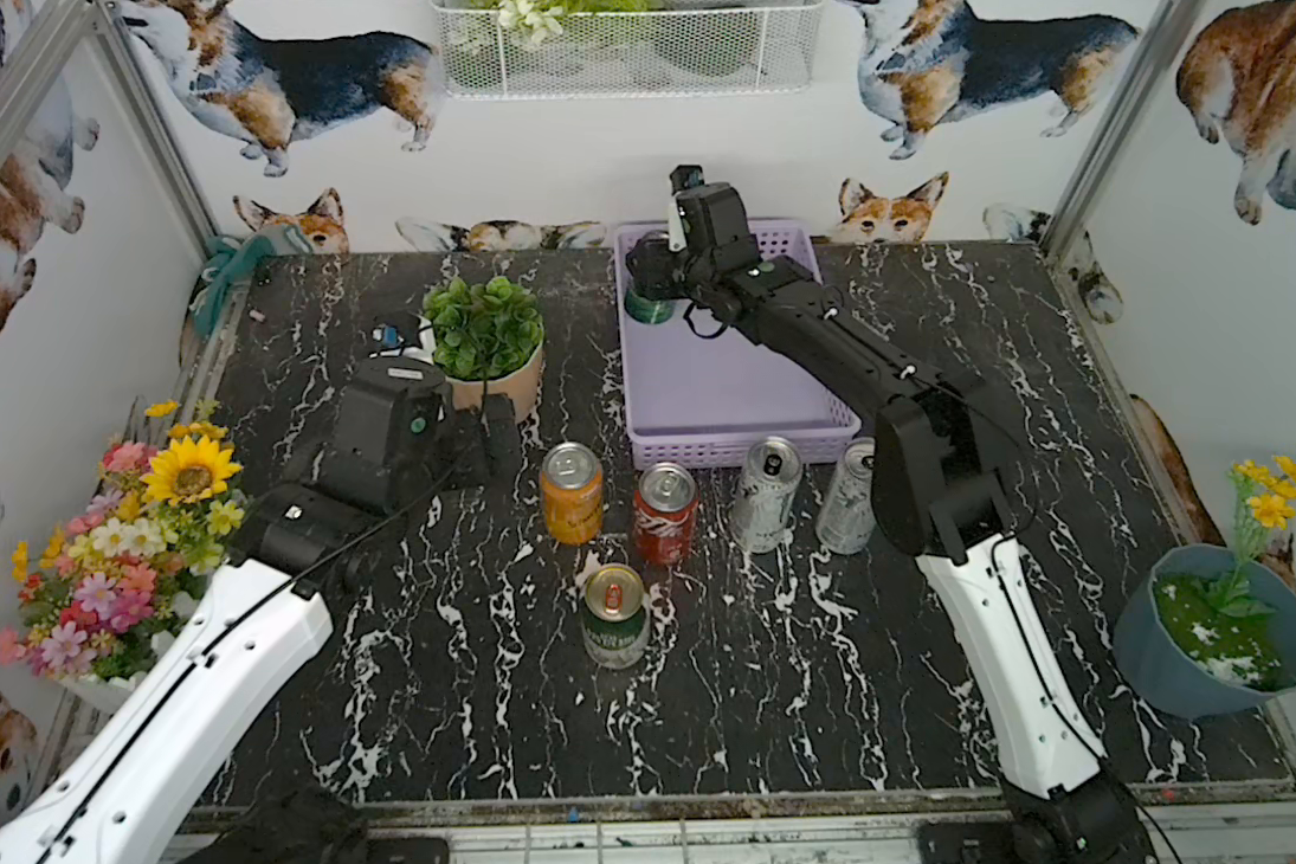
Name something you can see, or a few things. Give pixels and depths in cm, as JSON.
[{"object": "orange soda can", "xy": [573, 477], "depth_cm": 89.3}]
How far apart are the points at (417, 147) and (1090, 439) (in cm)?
90.0
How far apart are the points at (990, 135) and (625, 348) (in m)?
0.560
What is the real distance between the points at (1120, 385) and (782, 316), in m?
0.642
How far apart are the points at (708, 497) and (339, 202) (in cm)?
63.9
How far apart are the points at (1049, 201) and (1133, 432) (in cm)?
33.8
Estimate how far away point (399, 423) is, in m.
0.571
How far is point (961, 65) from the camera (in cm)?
107.7
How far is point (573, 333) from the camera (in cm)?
115.8
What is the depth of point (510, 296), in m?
0.972
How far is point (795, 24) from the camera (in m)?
0.870
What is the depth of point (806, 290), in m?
0.800
